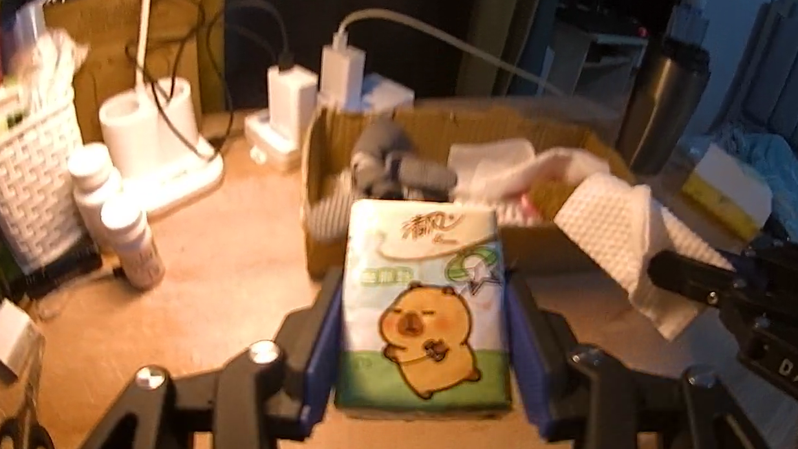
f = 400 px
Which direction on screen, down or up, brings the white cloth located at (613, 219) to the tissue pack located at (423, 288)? Down.
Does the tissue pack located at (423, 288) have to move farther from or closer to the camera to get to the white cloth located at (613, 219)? Farther.
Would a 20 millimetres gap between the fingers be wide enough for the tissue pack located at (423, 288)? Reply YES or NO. NO.
